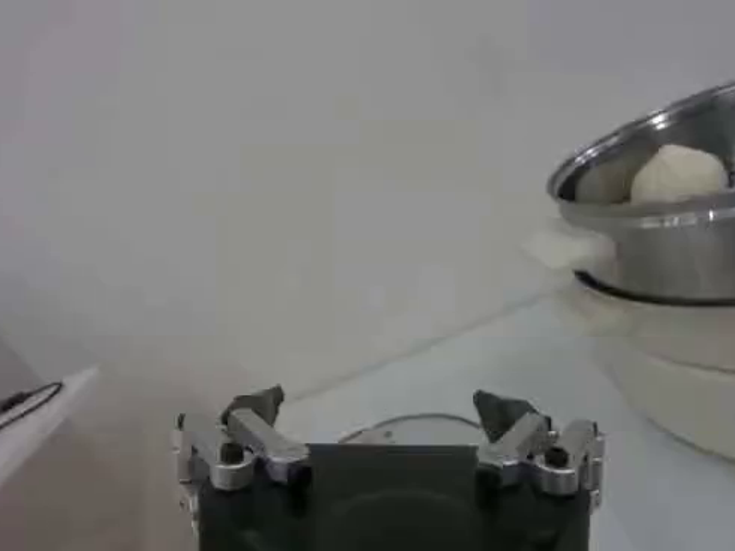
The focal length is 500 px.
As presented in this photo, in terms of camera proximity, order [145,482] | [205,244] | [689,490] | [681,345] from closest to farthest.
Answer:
[681,345] → [689,490] → [205,244] → [145,482]

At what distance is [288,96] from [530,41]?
1.020 feet

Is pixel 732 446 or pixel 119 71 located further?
pixel 119 71

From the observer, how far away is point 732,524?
0.341 metres

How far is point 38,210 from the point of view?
67.9 cm

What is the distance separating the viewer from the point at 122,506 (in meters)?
0.864

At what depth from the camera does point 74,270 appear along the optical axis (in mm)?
710

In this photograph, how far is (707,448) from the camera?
37.9 cm

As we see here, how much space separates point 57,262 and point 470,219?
1.965 feet

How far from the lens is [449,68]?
624mm

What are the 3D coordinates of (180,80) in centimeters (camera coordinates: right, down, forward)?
(-23.9, -25.0, 62.3)

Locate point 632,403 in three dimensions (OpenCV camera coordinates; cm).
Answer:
(24.5, 11.8, 46.0)

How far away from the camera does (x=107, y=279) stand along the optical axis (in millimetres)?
715

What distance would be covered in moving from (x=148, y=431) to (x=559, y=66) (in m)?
0.822

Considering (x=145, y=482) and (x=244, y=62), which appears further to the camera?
(x=145, y=482)

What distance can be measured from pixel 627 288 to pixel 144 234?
610 millimetres

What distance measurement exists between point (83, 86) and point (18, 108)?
0.311ft

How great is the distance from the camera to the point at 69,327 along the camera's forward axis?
741 millimetres

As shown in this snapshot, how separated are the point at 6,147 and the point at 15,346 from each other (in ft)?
1.011

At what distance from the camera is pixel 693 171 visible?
0.436 meters

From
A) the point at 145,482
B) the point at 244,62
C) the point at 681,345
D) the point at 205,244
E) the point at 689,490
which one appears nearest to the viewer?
the point at 681,345

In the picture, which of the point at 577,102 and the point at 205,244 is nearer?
the point at 577,102

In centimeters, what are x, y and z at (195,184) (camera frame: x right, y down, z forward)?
(-23.6, -12.4, 67.0)
